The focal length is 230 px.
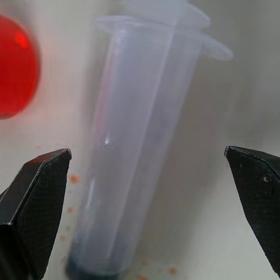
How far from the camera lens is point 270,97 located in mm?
107

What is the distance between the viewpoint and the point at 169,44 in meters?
0.101

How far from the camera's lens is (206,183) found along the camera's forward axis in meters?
0.111

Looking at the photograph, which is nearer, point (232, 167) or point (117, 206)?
point (232, 167)

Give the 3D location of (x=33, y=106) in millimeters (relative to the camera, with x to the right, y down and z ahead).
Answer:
(-67, -21, 142)

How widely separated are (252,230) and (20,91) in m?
0.137

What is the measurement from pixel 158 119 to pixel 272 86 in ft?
0.175

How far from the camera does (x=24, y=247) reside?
5.9 centimetres

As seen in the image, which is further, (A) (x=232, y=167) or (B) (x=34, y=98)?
(B) (x=34, y=98)

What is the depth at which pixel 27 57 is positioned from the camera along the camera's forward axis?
0.130m

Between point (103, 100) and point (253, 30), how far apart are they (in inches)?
3.00

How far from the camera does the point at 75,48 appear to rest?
12.4 cm

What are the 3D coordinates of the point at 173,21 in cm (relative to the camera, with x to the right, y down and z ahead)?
(1.4, -5.0, 9.8)

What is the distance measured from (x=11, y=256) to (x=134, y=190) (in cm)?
7.0

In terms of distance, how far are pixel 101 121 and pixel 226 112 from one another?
0.205 ft

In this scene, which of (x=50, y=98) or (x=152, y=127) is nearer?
(x=152, y=127)

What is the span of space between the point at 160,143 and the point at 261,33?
65mm

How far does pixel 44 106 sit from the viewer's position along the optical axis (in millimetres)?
140

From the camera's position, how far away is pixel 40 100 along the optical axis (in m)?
0.140

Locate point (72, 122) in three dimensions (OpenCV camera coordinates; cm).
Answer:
(-3.9, -1.0, 13.3)

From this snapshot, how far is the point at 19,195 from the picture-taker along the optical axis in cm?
6.2
